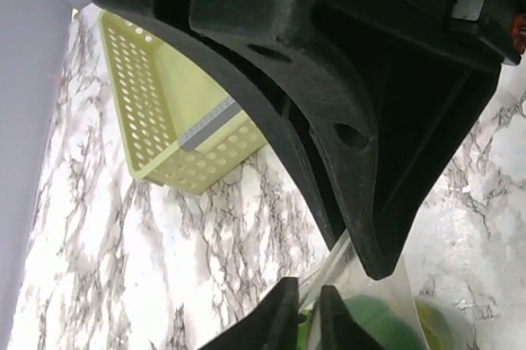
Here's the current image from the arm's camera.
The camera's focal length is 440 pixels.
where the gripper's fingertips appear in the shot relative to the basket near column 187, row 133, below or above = below
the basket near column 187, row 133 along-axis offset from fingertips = 25.6 cm
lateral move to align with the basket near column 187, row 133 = left 12.0 cm
